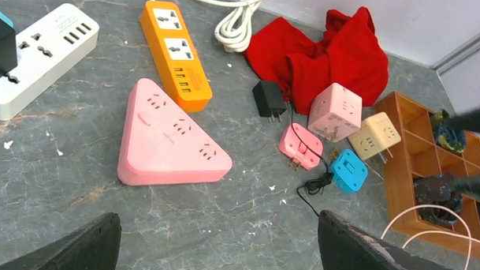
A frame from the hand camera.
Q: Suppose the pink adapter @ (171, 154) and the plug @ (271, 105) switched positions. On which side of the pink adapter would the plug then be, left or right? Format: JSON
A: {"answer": "left"}
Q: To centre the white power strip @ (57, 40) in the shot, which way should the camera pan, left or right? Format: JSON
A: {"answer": "left"}
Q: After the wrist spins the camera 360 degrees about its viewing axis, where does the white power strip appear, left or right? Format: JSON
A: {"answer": "left"}
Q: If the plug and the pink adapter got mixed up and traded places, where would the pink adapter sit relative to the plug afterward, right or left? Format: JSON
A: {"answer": "right"}
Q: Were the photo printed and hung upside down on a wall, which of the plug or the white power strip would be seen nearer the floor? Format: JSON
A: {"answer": "the white power strip"}
